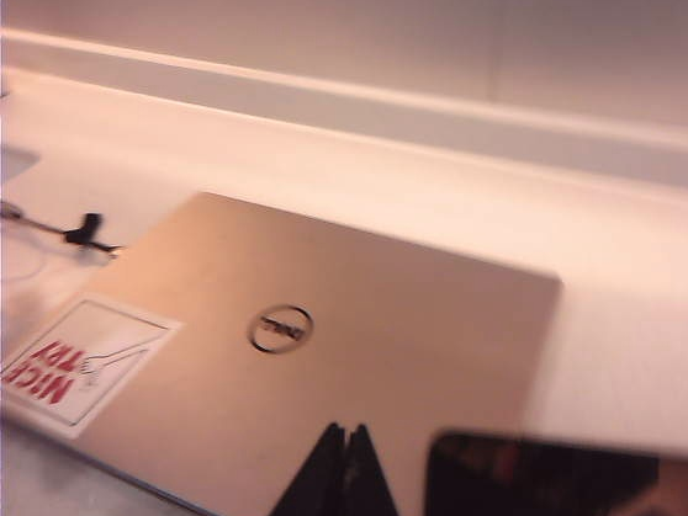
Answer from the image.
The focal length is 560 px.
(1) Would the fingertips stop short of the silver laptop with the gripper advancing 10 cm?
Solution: Yep
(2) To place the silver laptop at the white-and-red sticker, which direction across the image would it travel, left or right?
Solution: left
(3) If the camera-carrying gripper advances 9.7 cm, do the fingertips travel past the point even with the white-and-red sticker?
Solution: Nope
